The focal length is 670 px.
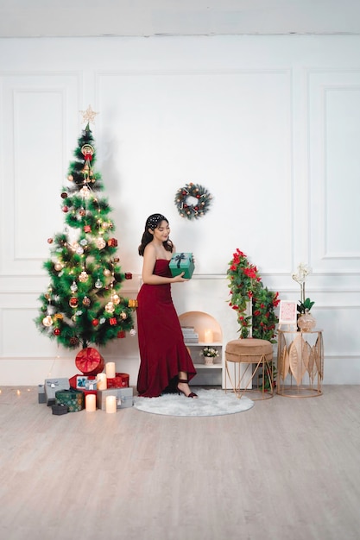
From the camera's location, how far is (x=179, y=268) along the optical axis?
573 centimetres

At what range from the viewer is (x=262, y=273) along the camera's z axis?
6457 mm

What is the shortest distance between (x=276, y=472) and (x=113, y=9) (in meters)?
4.10

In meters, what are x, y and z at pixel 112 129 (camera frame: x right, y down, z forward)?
(-0.65, -1.36, 6.51)

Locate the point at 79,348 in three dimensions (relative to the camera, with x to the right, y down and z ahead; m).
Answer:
(-0.96, 0.75, 6.46)

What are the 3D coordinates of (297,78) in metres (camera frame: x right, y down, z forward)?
(1.13, -1.84, 6.44)

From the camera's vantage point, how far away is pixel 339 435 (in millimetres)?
4621

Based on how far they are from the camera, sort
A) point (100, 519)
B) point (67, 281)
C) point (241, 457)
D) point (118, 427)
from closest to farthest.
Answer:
point (100, 519)
point (241, 457)
point (118, 427)
point (67, 281)

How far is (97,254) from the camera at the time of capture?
590cm

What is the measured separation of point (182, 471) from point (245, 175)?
11.2ft

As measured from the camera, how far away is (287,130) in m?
6.47

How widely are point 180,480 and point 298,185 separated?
3594 millimetres

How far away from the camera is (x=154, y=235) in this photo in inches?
235

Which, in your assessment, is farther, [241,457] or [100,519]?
[241,457]

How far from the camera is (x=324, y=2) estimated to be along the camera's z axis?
564cm

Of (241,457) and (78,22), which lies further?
(78,22)

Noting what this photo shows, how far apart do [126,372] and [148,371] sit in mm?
688

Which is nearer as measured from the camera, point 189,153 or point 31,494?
point 31,494

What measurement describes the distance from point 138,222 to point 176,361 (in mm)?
1484

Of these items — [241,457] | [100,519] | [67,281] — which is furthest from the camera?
[67,281]

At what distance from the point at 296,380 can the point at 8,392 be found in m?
2.63

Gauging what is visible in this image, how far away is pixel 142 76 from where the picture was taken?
648 centimetres

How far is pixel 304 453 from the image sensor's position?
419cm
